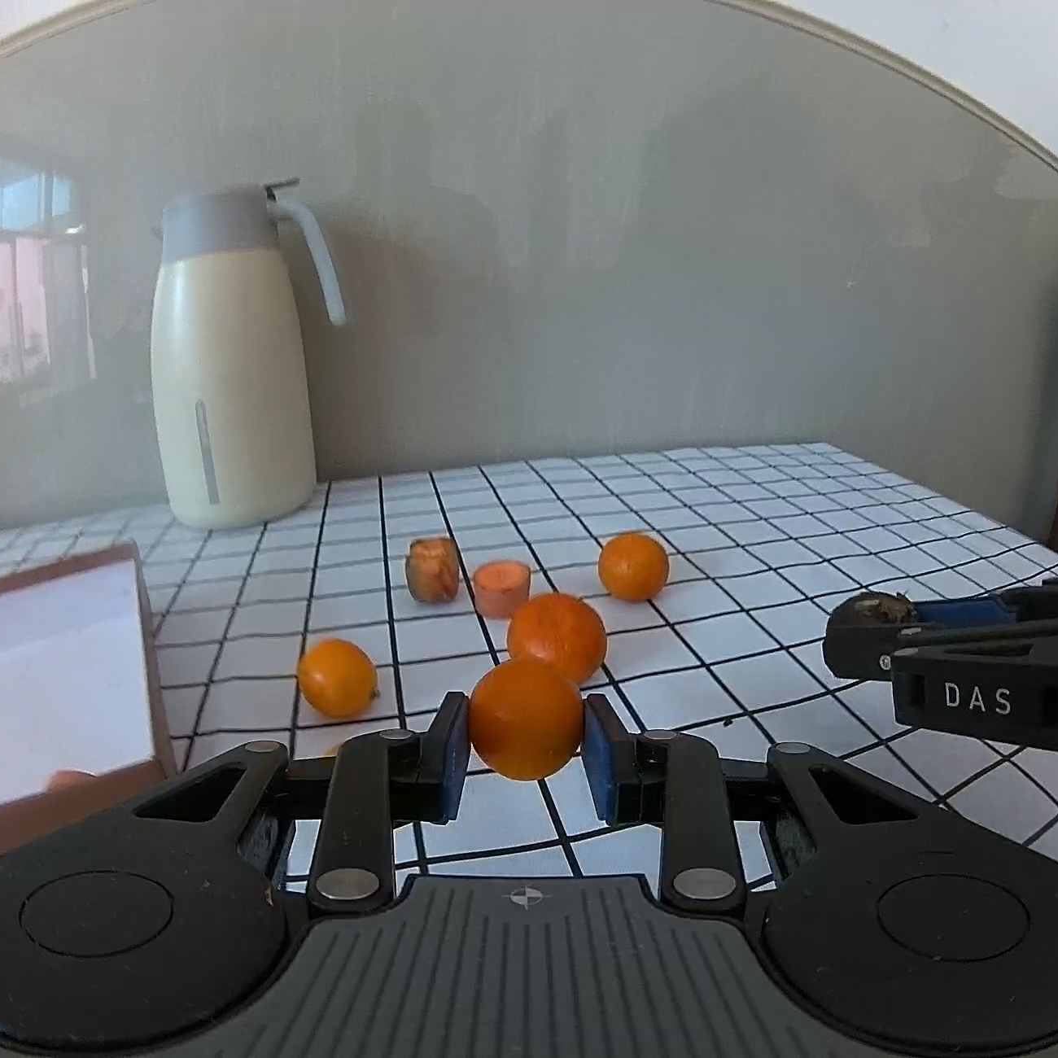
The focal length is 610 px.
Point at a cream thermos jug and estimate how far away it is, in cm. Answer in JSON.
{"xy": [231, 359], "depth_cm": 39.4}
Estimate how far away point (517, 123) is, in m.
0.470
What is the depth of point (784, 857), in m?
0.077
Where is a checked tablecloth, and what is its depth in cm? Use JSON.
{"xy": [771, 554], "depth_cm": 39.0}
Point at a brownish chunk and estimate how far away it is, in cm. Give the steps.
Location: (433, 568)
Edges: (429, 537), (435, 603)
Size in the image = sqrt((435 - 429)^2 + (603 - 537)^2) = 66 px
Actual size: about 3.7 cm
Depth = focal length * actual size / size in the image = 610 * 3.7 / 66 = 34.2 cm
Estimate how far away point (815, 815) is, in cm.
7.2
